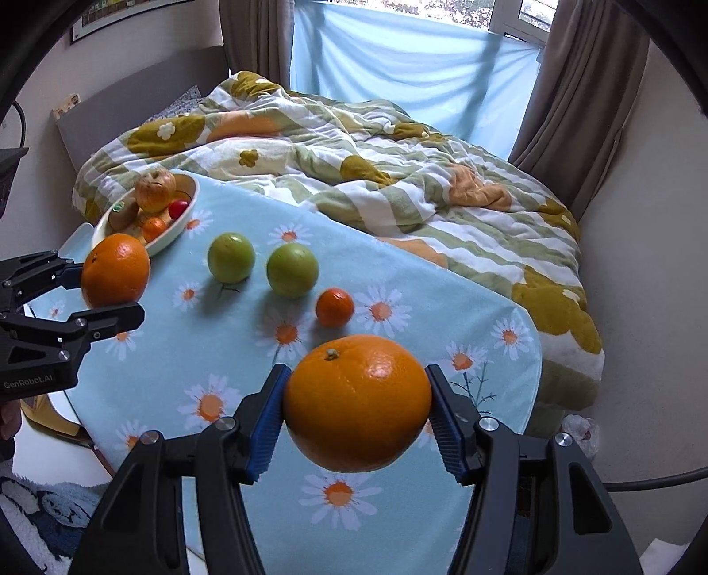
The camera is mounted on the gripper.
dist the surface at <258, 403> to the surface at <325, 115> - 1.02 metres
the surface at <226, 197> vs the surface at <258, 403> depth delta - 0.28 metres
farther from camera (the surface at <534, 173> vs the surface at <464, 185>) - the surface at <534, 173>
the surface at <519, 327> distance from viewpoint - 0.28 metres
